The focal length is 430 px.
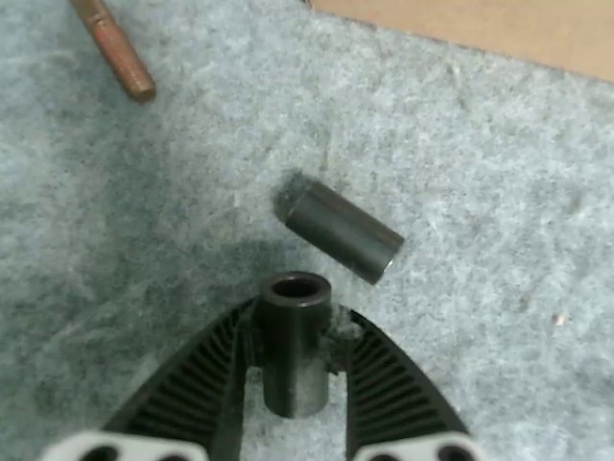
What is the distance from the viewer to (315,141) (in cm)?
14.6

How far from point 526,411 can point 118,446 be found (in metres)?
0.113

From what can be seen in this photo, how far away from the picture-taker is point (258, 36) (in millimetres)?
155

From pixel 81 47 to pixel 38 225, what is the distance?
0.063 metres

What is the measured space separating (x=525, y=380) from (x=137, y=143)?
5.60 inches

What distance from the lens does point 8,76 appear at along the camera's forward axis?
144 mm

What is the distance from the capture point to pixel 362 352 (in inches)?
4.00

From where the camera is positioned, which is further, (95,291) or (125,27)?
(125,27)

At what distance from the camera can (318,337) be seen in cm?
10.6

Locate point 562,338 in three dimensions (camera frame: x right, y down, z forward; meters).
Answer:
(0.076, 0.033, 0.135)

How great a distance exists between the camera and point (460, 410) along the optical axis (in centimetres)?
12.8

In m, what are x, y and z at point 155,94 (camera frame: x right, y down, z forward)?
(-0.054, -0.046, 0.146)

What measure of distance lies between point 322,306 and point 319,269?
0.104 feet

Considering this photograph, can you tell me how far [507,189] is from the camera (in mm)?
147

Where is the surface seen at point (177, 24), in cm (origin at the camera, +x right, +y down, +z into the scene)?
(-4.9, -7.3, 15.4)

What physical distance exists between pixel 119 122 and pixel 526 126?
139 mm

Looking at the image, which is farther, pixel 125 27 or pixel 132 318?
pixel 125 27

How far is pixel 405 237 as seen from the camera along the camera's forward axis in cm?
14.0

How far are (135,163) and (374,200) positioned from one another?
78 mm

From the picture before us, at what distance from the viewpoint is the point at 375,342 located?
105 millimetres
